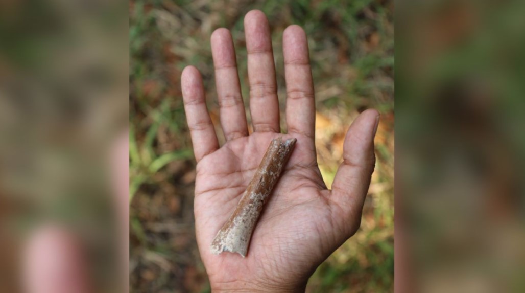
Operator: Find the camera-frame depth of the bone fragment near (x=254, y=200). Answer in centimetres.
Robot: 40 centimetres
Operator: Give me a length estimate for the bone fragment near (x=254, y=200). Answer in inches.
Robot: 3 inches
